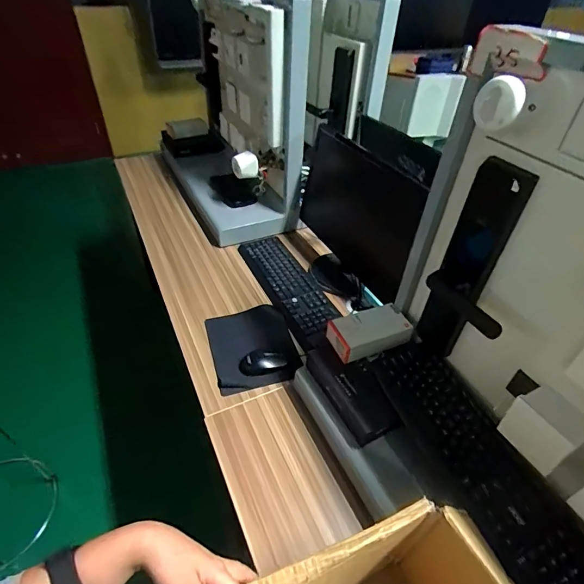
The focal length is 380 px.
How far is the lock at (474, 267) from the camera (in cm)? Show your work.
Opposite edges: (514, 165), (428, 348)
True span ≈ 33.0 cm
Span in pixels = √((514 - 428)² + (348 - 165)²) = 202 px
Distance from the camera = focal length × true span / span in pixels = 380 × 33.0 / 202 = 62.1 cm
